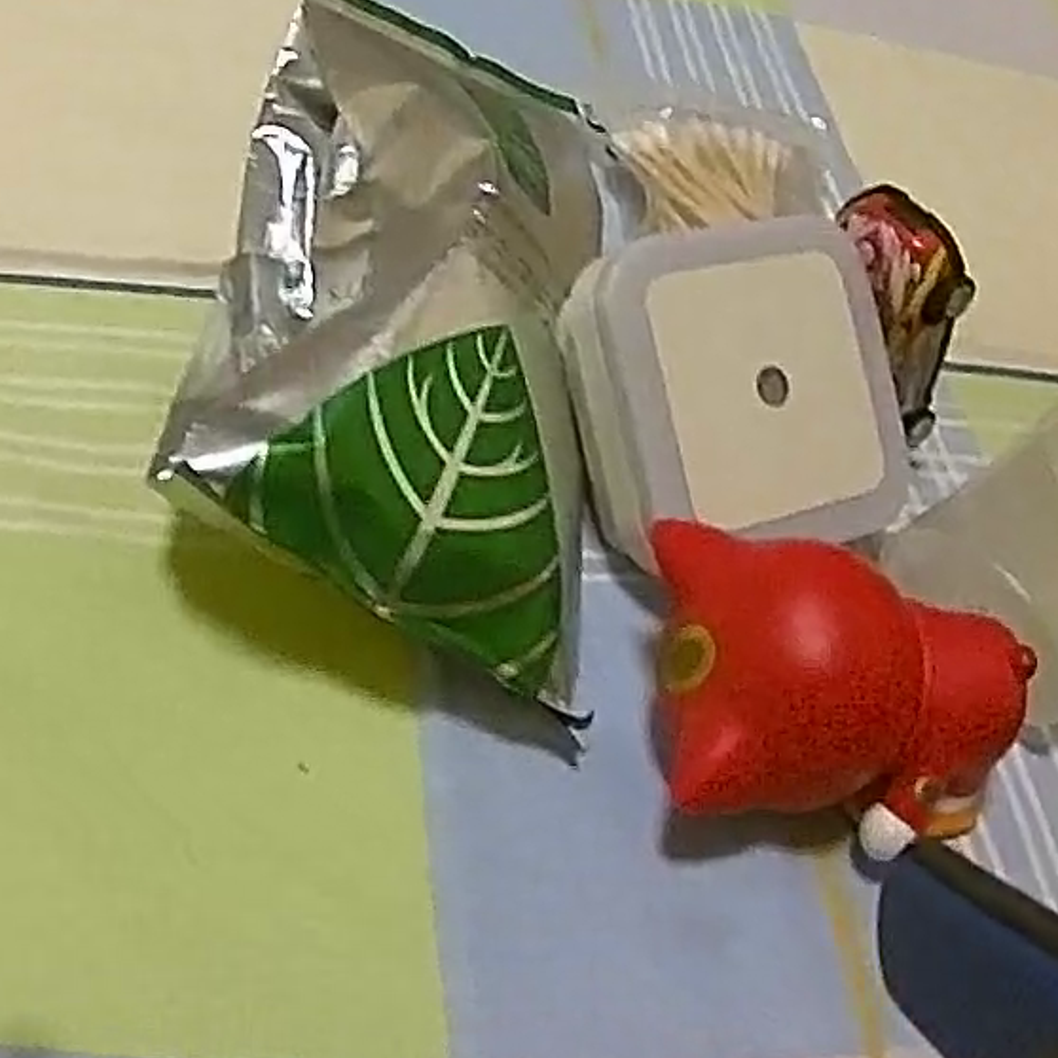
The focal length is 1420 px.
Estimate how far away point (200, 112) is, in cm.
35.4
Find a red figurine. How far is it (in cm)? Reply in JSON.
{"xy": [808, 689], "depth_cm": 21.7}
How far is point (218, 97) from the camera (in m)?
0.36
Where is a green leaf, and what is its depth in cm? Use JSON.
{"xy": [418, 484], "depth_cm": 22.9}
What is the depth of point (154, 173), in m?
0.33
